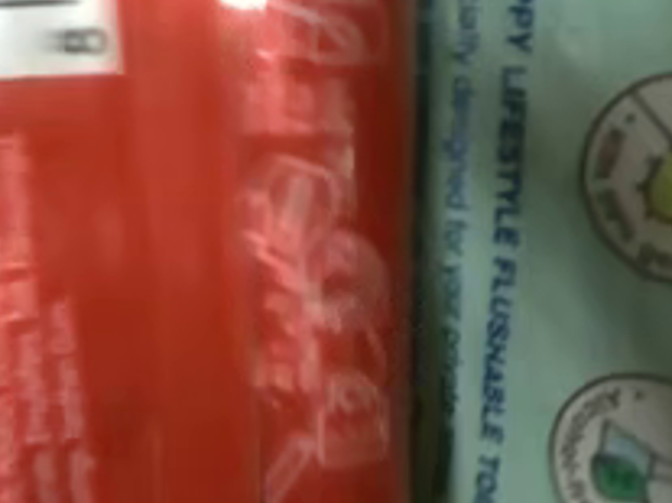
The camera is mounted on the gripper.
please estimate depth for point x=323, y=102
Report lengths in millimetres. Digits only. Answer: 60
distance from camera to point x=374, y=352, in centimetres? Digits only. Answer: 6.4
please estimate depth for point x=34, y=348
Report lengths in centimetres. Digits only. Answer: 6.6
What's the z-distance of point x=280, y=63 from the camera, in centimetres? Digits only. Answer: 6.0
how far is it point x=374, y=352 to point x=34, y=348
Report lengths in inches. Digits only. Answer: 0.8
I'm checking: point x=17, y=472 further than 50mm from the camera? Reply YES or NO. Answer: YES
